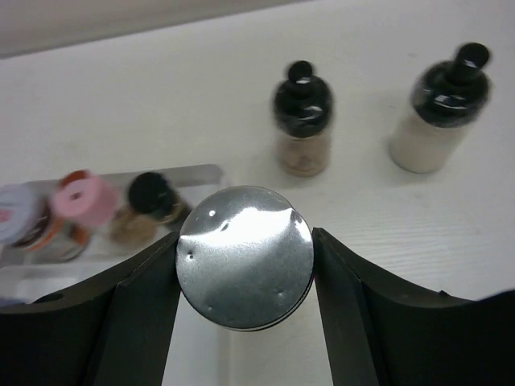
The black-capped bottle at pixel (449, 96) is approximately 6.0 cm in width.
Along the camera's viewing axis, the black-capped bottle at pixel (449, 96) is 25.9 cm out.
Side to side, the width of the silver-capped jar at pixel (245, 255) is about 5.5 cm.
